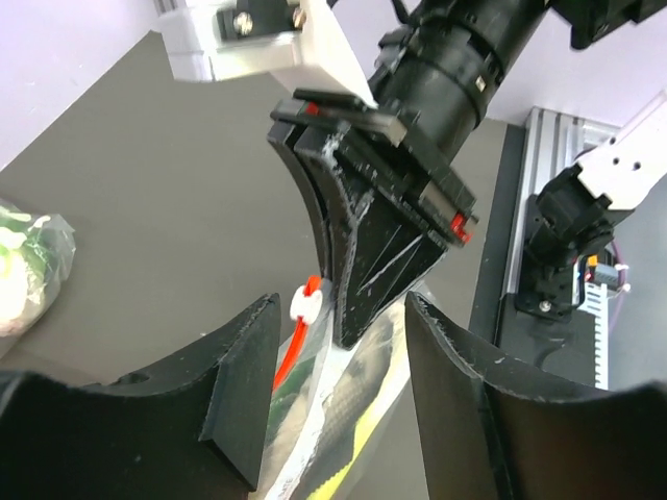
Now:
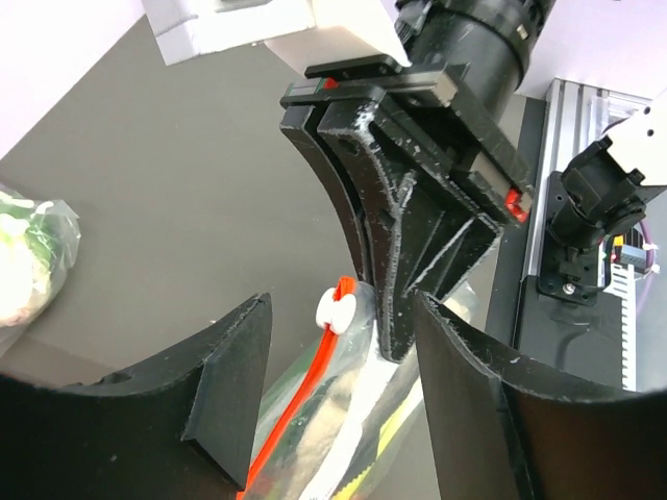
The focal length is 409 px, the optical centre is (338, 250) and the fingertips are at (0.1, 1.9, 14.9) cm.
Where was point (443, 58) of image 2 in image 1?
[400, 105]
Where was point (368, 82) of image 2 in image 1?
[339, 115]
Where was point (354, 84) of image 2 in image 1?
[329, 113]
